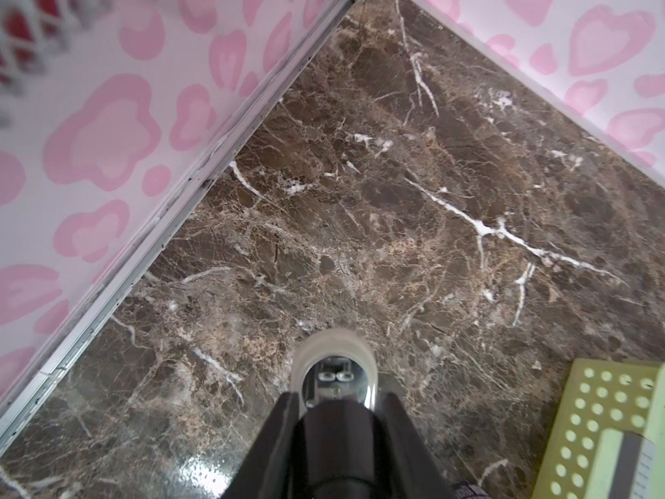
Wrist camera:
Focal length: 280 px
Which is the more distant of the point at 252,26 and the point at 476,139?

The point at 476,139 lies farther out.

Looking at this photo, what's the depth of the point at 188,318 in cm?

It's about 24.8 centimetres away.

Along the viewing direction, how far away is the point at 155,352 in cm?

Roughly 24.0 centimetres.

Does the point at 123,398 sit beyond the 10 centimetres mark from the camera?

Yep

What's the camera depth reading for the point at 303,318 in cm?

That's 26.1 centimetres.

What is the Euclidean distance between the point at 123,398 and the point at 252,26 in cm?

Straight line: 33.5 centimetres.

